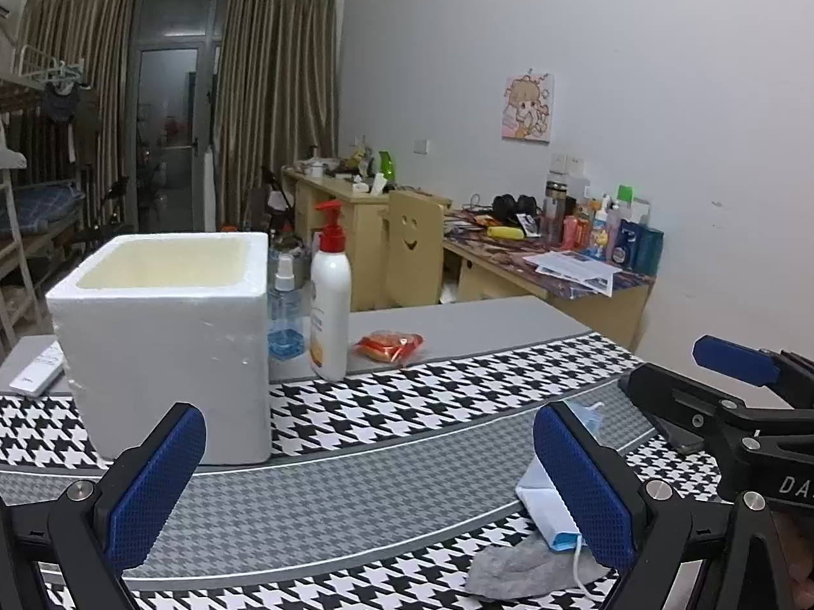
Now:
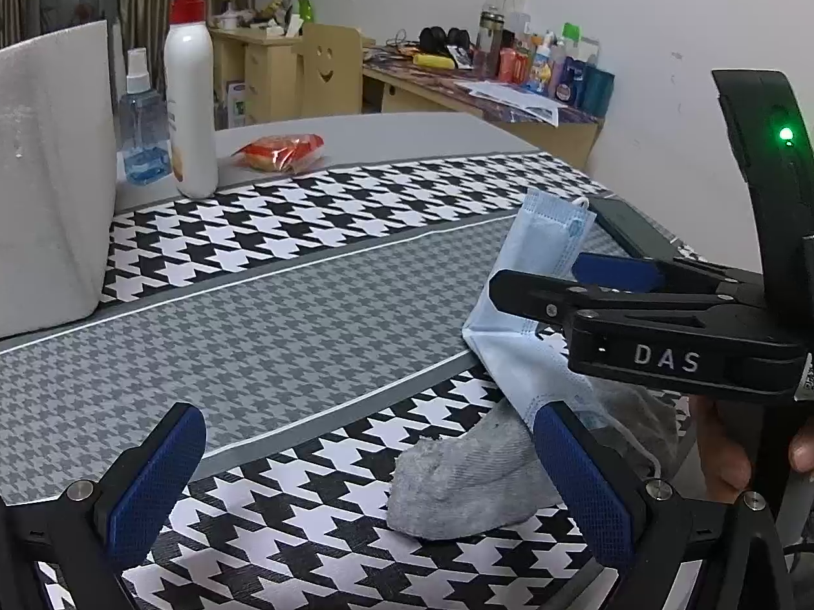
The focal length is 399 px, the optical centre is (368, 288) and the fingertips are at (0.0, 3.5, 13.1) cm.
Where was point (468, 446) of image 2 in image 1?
[513, 550]
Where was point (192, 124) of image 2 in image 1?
[334, 329]
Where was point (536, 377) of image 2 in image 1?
[557, 515]
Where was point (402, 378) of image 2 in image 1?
[476, 516]
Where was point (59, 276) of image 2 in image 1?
[253, 435]
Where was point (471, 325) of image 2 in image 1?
[521, 484]
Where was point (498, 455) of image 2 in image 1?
[529, 556]
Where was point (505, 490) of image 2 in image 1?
[531, 576]
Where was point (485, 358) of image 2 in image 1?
[528, 505]
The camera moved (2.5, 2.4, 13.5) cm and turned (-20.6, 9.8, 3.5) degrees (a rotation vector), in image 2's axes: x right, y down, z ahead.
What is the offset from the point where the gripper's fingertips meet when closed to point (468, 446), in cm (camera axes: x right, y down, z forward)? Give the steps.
Same point in image 1: (513, 550)
Lens distortion: too large to triangulate
Depth ~ 13.5 cm
Right of the camera ~ 3.7 cm
Down from the camera ~ 5.8 cm
From the fingertips = (right, down, depth) - fingertips = (3.7, 5.8, 13.5) - (0.0, 3.5, 13.1) = (3.7, 2.3, 0.4) cm
Between the fingers? no
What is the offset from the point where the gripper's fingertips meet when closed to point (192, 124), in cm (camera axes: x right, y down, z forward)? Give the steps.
Same point in image 1: (334, 329)
Lens distortion: too large to triangulate
Depth ~ 26.4 cm
Right of the camera ~ -13.4 cm
Down from the camera ~ -12.5 cm
From the fingertips = (right, down, depth) - fingertips = (-13.4, -12.5, 26.4) - (0.0, 3.5, 13.1) = (-13.4, -16.0, 13.3) cm
Between the fingers? no
